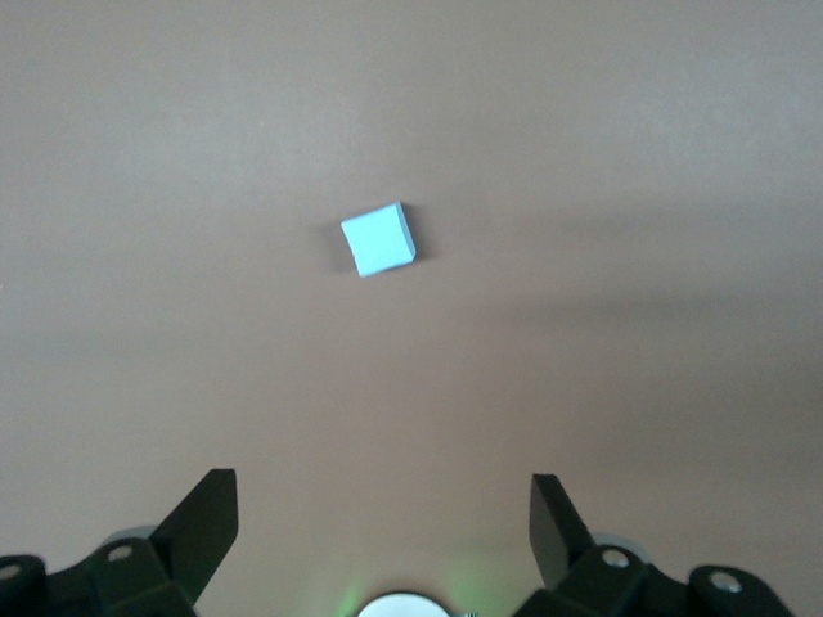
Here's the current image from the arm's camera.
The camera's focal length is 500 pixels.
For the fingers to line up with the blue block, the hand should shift 28 mm to the left.
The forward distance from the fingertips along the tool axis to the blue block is 358 mm.
